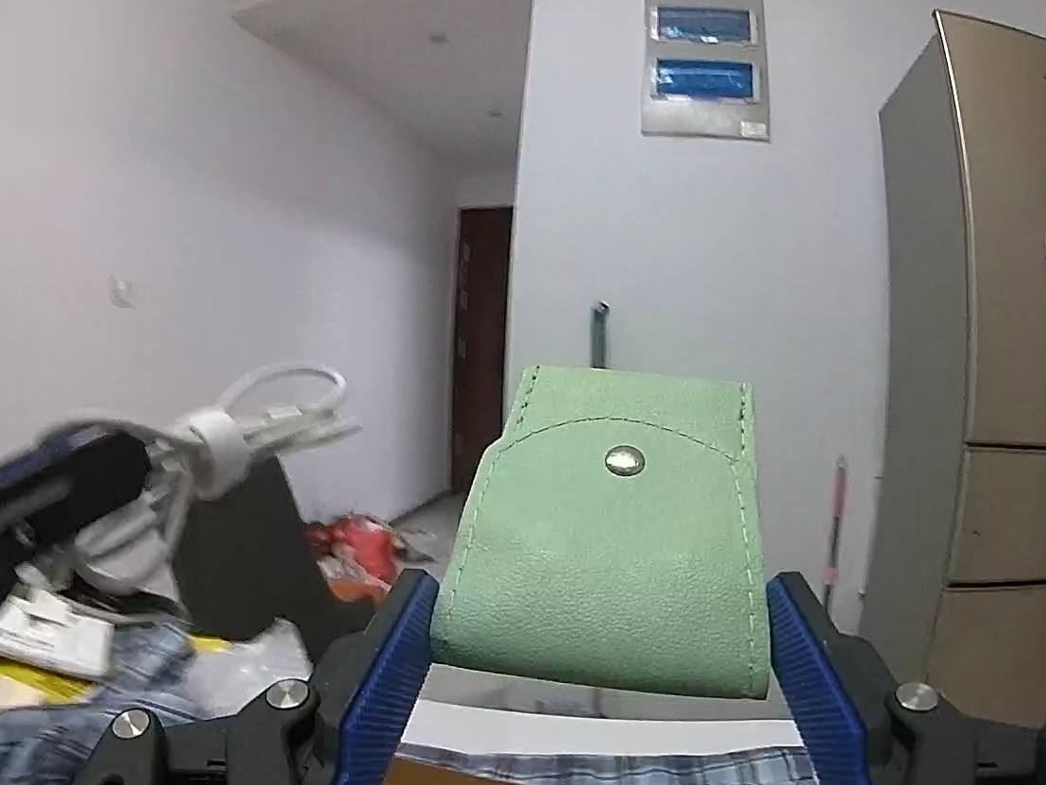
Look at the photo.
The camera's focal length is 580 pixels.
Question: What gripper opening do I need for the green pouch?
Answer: roughly 7 cm

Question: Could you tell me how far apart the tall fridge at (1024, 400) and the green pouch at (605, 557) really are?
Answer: roughly 101 cm

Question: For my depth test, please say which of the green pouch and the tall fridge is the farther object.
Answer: the tall fridge

